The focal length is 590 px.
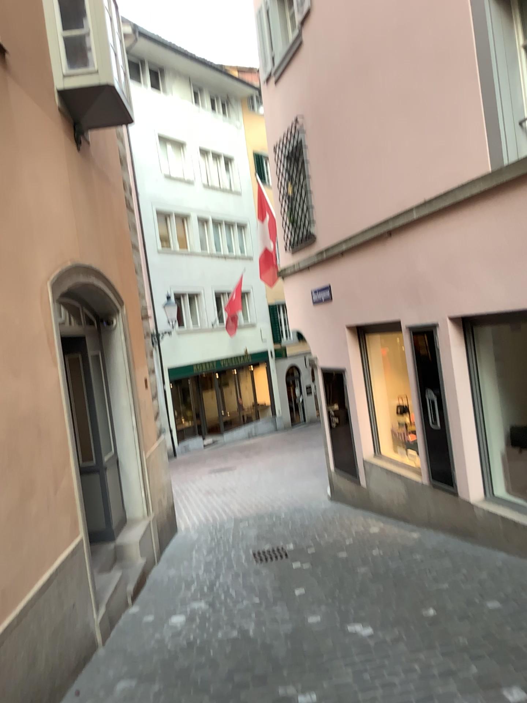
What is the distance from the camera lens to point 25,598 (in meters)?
3.05

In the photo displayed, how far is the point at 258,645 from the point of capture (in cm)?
393

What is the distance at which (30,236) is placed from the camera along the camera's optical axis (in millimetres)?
3908

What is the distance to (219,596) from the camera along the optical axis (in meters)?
4.97

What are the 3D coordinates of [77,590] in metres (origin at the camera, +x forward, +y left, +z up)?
(3.97, 1.27, -1.63)

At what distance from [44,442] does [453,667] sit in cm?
273

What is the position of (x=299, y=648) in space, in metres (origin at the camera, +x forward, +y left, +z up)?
(3.82, -0.23, -1.95)

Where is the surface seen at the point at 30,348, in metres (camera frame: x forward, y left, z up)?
(3.66, 1.47, 0.00)

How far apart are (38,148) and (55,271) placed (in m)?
0.89

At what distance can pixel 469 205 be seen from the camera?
4797 mm

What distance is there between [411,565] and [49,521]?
3.02 meters

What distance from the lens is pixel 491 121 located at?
178 inches

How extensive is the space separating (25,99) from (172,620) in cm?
399

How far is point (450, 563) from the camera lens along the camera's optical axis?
4.88 meters

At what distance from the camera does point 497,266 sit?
15.2 feet

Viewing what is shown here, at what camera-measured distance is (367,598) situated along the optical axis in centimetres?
448
